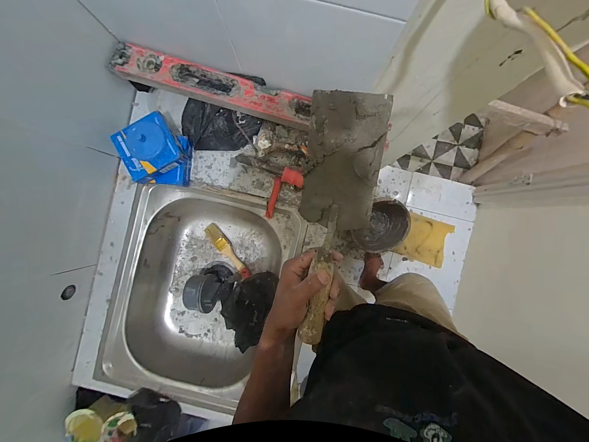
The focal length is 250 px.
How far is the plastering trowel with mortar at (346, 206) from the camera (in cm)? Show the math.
Opposite edges: (343, 91), (313, 345)
True span ≈ 34.7 cm
Span in the image = √((343 - 313)² + (345 - 91)²) = 256 px
Distance from the camera = focal length × true span / span in the image = 250 × 34.7 / 256 = 33.9 cm
